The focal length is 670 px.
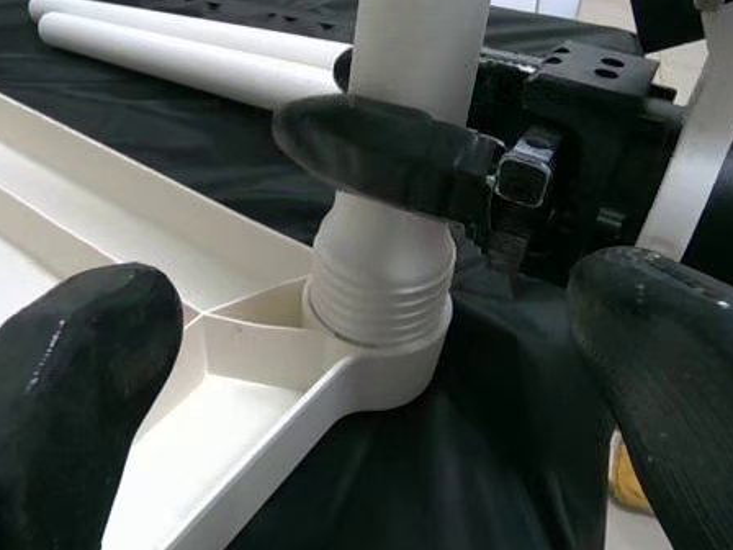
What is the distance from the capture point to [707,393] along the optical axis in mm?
73

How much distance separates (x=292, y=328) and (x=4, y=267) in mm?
140

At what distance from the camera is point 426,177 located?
0.526ft

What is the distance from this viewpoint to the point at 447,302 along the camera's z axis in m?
0.226

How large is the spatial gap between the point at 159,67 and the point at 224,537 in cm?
29.9

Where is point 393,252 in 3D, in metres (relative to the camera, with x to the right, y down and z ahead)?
(0.008, -0.007, 0.198)

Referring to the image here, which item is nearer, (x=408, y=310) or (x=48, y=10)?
(x=408, y=310)

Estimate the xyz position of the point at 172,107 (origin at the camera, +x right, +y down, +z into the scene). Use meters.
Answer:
(-0.118, -0.102, 0.391)

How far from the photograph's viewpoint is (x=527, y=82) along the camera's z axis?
16.9 centimetres

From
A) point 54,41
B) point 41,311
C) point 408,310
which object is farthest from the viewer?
point 54,41

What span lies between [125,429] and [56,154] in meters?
0.287

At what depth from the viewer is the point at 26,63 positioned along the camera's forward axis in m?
0.431

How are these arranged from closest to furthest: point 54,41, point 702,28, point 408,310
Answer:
point 702,28 < point 408,310 < point 54,41

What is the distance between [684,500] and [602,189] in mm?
103

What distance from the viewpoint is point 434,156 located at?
15.9 cm

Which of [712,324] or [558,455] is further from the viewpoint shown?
[558,455]

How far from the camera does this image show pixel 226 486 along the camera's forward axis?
0.175 m

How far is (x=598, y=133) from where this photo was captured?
0.531 feet

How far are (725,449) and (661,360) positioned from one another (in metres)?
0.013

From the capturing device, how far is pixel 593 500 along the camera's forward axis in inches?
8.38

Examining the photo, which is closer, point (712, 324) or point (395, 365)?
point (712, 324)

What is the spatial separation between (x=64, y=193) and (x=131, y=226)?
0.159ft

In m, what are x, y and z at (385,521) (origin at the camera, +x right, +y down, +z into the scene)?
(0.005, 0.074, 0.205)
